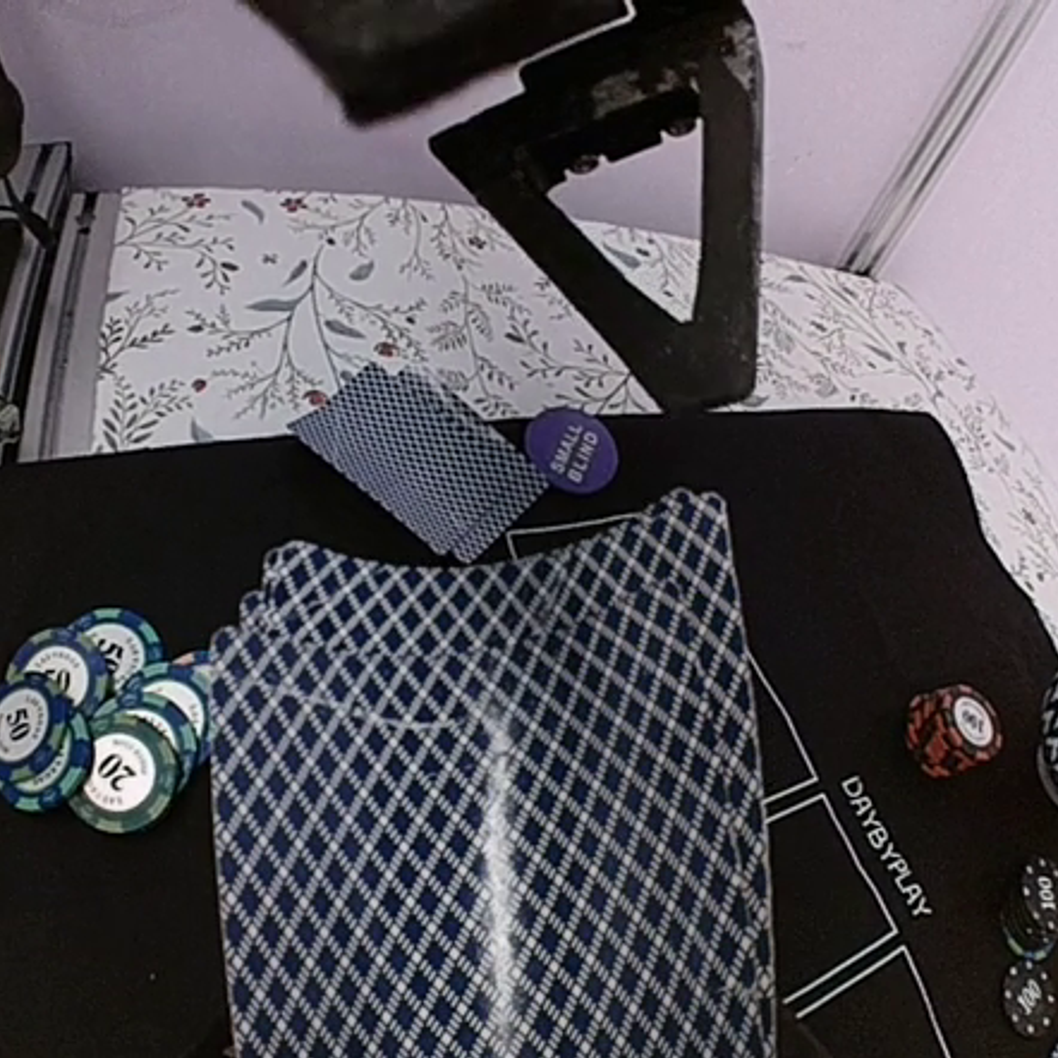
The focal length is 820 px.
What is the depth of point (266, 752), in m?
0.08
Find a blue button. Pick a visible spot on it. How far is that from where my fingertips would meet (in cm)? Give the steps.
Where the fingertips would meet: at (504, 986), depth ≈ 9.3 cm
Blue button: at (568, 451), depth ≈ 38.1 cm
Forward = object depth − fingertip depth = 38.1 − 9.3 = 28.8 cm
Right of the fingertips ≈ 3.4 cm
Down from the fingertips ≈ -10.8 cm
Total distance = √(forward² + right² + down²) = √(28.8² + 3.4² + (-10.8)²) = 30.9 cm
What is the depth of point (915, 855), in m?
0.32
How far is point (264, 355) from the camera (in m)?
0.39
